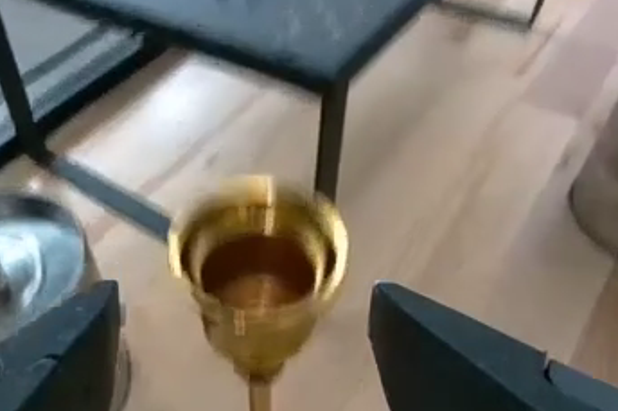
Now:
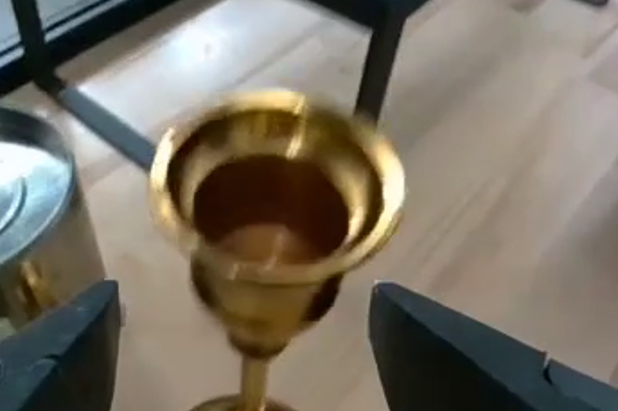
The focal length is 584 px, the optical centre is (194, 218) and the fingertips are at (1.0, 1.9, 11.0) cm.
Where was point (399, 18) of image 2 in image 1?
[345, 83]
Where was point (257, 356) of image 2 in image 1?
[260, 381]
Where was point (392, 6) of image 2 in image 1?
[337, 82]
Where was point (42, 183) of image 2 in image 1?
[59, 254]
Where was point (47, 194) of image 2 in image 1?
[65, 263]
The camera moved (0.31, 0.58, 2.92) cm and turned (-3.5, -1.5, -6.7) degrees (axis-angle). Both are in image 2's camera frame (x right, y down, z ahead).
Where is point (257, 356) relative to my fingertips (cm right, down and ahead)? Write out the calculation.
In image 1: (260, 381)
Lens distortion: small
Corrected for the turn = (260, 381) rotated by (3.5, 1.5, 6.7) degrees = (257, 351)
Shift in y = 351 − 356 = -5 px, too small to triangulate
Depth by eye ≈ 9.6 cm
Right of the camera = (x − centre x) × depth ÷ focal length = (257 − 194) × 9.6 ÷ 584 = 1.0 cm
Down from the camera = (y − centre y) × depth ÷ focal length = (356 − 218) × 9.6 ÷ 584 = 2.3 cm
Offset = (right, down, depth) − fingertips = (1.0, 2.3, 9.6) − (1.0, 1.9, 11.0) = (0.0, 0.4, -1.4) cm
Would closing now pinch that exact spot? yes
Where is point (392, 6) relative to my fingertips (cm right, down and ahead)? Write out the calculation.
In image 1: (337, 82)
Lens distortion: small
Corrected for the turn = (337, 82) rotated by (3.5, 1.5, 6.7) degrees = (373, 62)
Shift in y = 62 − 6 = 56 px
Pixels from centre = 62 − 218 = -156 px
Depth = (focal length × move down − pixels from centre × move ahead) ÷ shift = (584 × 0.58 − (-156) × 2.92) ÷ 56 = (338.72 − (-455.52)) ÷ 56 = 794.24 ÷ 56 = 14.2 cm
Right of the camera = (x − centre x) × depth ÷ focal length = (392 − 194) × 14.2 ÷ 584 = 4.8 cm
Down from the camera = (y − centre y) × depth ÷ focal length = (6 − 218) × 14.2 ÷ 584 = -5.2 cm
Offset = (right, down, depth) − fingertips = (4.8, -5.2, 14.2) − (1.0, 1.9, 11.0) = (3.8, -7.1, 3.2) cm
Would closing now pinch that exact spot? no
